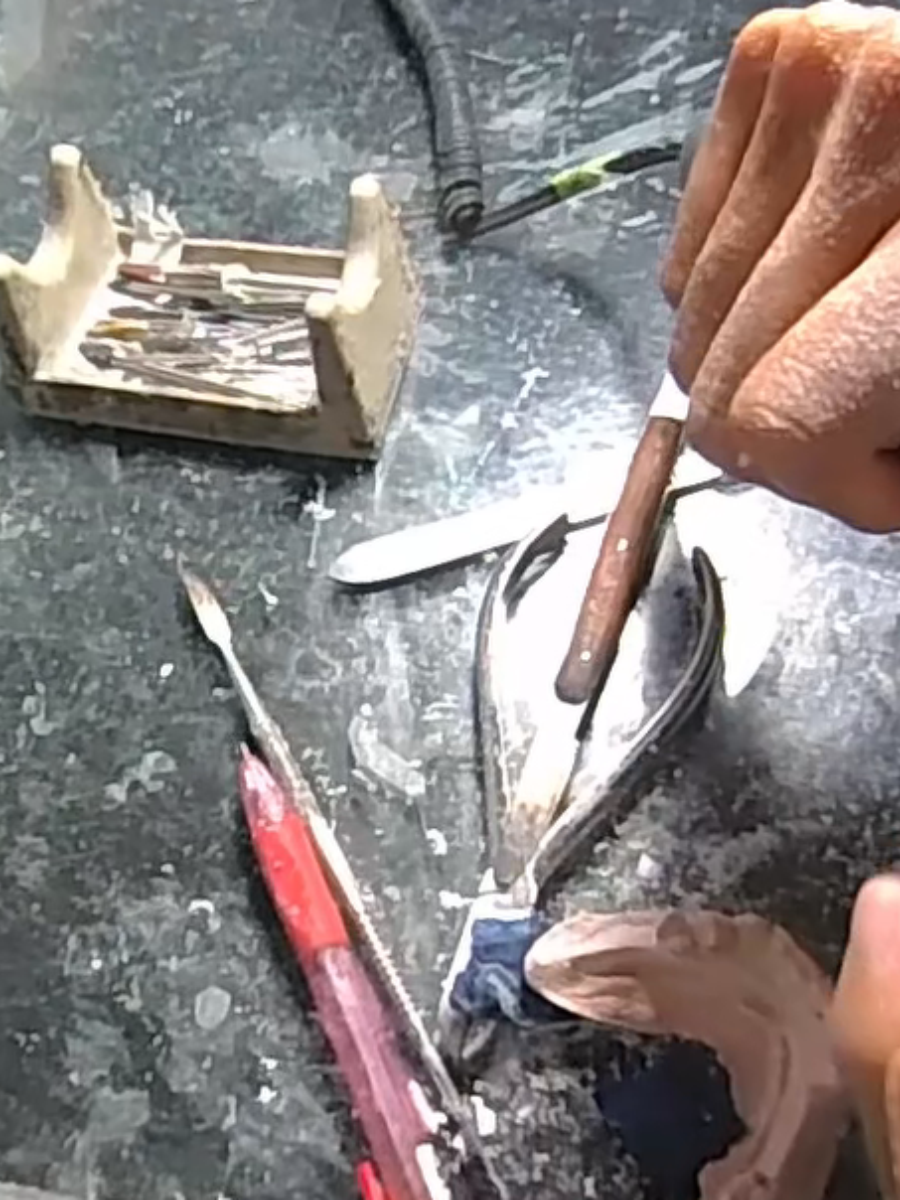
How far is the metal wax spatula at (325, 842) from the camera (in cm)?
25.9
